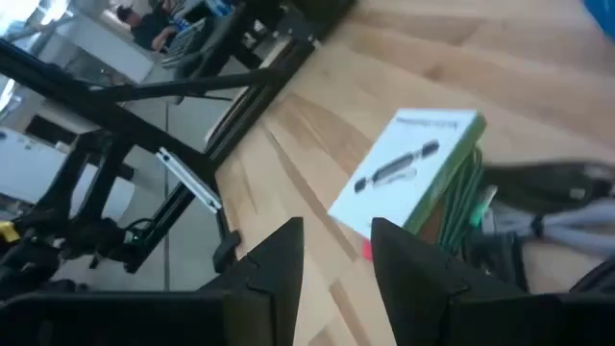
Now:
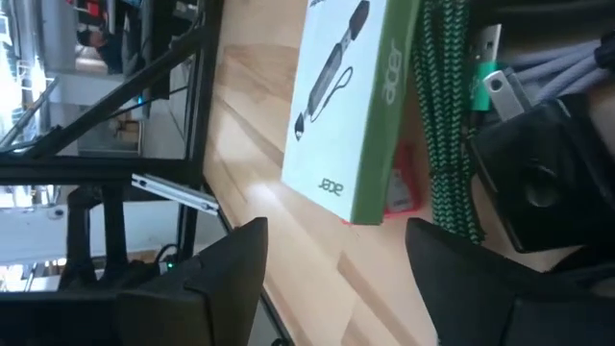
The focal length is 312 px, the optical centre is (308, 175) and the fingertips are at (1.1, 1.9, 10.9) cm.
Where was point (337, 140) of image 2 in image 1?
[391, 204]
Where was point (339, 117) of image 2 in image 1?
[397, 193]
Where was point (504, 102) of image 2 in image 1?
[487, 226]
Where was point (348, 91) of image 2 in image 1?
[409, 182]
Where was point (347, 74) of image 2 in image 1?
[412, 173]
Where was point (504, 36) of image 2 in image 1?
[498, 193]
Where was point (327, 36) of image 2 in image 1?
[403, 145]
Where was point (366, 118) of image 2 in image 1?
[417, 201]
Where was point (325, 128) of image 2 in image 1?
[384, 194]
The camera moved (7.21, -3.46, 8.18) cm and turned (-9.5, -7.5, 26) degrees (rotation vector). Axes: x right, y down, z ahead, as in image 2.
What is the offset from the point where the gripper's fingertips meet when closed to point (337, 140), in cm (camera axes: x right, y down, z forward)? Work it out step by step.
Same point in image 1: (391, 204)
Lens distortion: small
Corrected for the turn = (391, 204) rotated by (9.5, 7.5, -26) degrees = (429, 103)
Parallax in x = 429 - 337 = 92 px
Pixels from centre = 429 - 308 = 121 px
Depth = (focal length · move right - pixels from centre · move ahead) / parallax = (312 · 7.21 - 121 · 8.18) / 92 = (2249.52 - 989.78) / 92 = 1259.74 / 92 = 13.7 cm
Right of the camera = (x - centre x) · depth / focal length = (337 - 308) · 13.7 / 312 = 1.3 cm
Down from the camera = (y - centre y) · depth / focal length = (140 - 175) · 13.7 / 312 = -1.5 cm
Offset = (right, down, depth) - fingertips = (1.3, -1.5, 13.7) - (1.1, 1.9, 10.9) = (0.2, -3.4, 2.8) cm
Between the fingers? no
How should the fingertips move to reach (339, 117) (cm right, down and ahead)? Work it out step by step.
Same point in image 1: (397, 193)
Lens distortion: small
Corrected for the turn = (397, 193) rotated by (9.5, 7.5, -26) degrees = (430, 89)
Parallax in x = 430 - 339 = 91 px
Pixels from centre = 430 - 308 = 122 px
Depth = (focal length · move right - pixels from centre · move ahead) / parallax = (312 · 7.21 - 122 · 8.18) / 91 = (2249.52 - 997.96) / 91 = 1251.56 / 91 = 13.8 cm
Right of the camera = (x - centre x) · depth / focal length = (339 - 308) · 13.8 / 312 = 1.4 cm
Down from the camera = (y - centre y) · depth / focal length = (117 - 175) · 13.8 / 312 = -2.6 cm
Offset = (right, down, depth) - fingertips = (1.4, -2.6, 13.8) - (1.1, 1.9, 10.9) = (0.3, -4.5, 2.9) cm
Between the fingers? no
